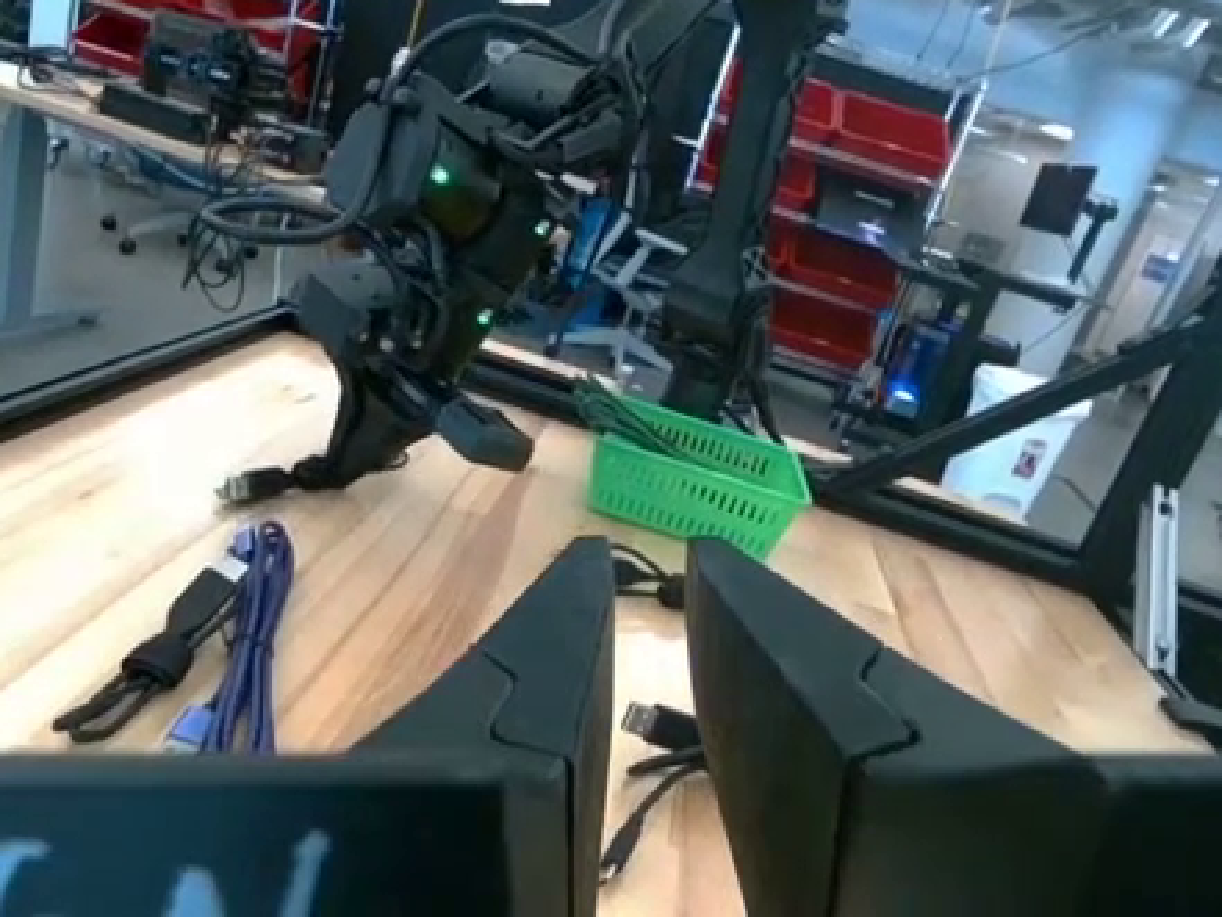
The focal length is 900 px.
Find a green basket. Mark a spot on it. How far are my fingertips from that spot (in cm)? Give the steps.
Where the fingertips would meet: pixel (656, 583), depth ≈ 11.0 cm
Green basket: pixel (727, 497), depth ≈ 59.1 cm
Ahead = object depth − fingertip depth = 59.1 − 11.0 = 48.1 cm
Right of the fingertips ≈ 9.2 cm
Down from the fingertips ≈ 2.7 cm
Straight-line distance = √(ahead² + right² + down²) = √(48.1² + 9.2² + 2.7²) = 49.0 cm
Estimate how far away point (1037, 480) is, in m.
3.63
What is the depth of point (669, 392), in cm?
74.6
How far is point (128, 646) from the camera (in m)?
0.36
